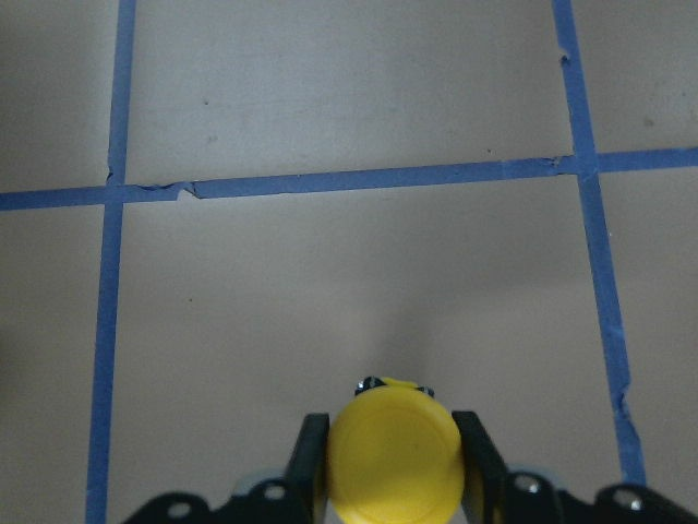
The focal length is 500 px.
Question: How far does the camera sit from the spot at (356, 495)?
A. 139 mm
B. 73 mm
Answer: A. 139 mm

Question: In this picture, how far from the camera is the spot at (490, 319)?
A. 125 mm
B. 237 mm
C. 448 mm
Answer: B. 237 mm

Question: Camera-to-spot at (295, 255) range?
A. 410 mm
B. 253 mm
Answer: B. 253 mm

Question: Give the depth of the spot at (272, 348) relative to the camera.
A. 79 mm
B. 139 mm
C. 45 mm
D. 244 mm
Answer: D. 244 mm

